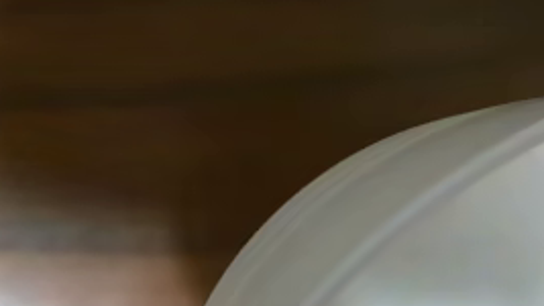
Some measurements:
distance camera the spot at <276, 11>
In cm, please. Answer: Roughly 12.8 cm from the viewpoint.
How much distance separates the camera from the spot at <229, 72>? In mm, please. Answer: I'd estimate 127 mm.
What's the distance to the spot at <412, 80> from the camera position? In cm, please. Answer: Roughly 14.0 cm from the viewpoint.
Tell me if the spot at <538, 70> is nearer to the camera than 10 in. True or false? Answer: True
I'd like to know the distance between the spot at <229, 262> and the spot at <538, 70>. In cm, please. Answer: Looks like 7.6 cm.
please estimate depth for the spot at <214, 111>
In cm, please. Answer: About 12.7 cm.
